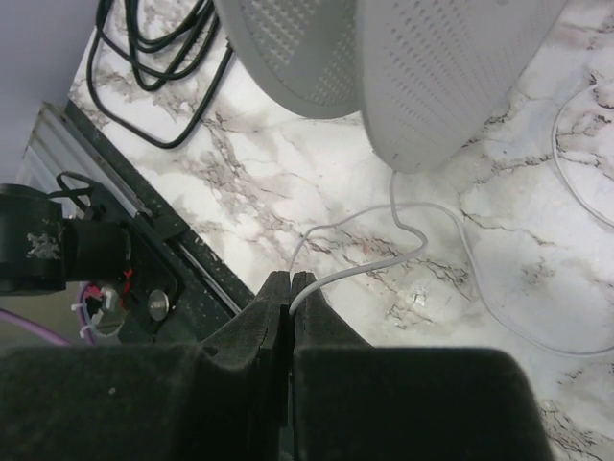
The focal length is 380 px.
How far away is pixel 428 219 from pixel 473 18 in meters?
0.135

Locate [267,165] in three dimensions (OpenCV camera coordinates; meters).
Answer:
(-0.036, -0.056, 0.318)

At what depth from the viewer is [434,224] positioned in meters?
0.244

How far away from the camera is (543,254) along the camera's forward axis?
0.693ft

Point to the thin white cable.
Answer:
(384,263)

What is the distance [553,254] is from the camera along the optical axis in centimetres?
20.9

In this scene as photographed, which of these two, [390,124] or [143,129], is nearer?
[390,124]

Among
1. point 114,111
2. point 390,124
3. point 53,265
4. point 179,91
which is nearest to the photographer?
point 390,124

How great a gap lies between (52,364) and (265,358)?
4.0 centimetres

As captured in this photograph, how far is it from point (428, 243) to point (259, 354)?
19.6 cm

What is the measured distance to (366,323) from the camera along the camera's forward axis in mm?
264

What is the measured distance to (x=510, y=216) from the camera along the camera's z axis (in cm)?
22.1

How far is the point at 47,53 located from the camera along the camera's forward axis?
0.498 m

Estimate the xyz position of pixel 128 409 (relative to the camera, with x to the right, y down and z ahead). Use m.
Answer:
(-0.015, 0.014, 0.030)

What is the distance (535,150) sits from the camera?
21.6 centimetres

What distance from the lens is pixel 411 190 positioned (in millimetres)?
253

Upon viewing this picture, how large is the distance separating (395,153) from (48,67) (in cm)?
56.9

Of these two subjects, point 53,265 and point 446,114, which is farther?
point 53,265
